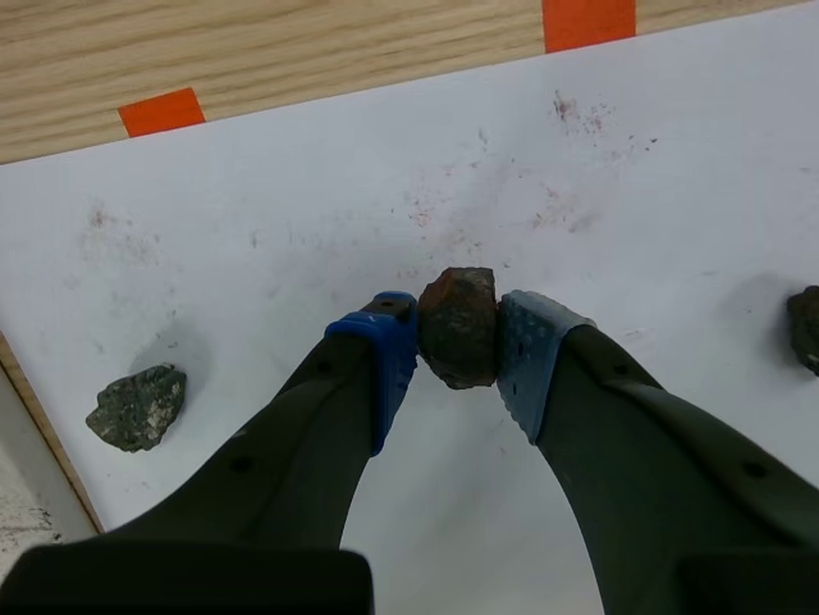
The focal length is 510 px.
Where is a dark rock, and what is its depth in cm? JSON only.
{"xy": [137, 406], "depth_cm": 13.3}
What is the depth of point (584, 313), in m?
0.137
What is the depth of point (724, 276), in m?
0.132
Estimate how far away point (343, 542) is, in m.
0.171
